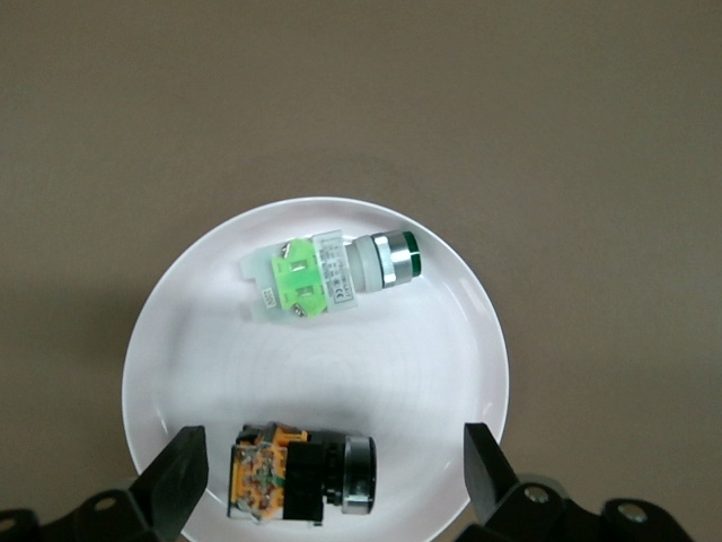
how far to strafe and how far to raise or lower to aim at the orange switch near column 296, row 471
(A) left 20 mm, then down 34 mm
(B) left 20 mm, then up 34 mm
A

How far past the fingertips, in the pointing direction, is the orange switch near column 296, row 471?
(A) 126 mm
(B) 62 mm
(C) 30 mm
C

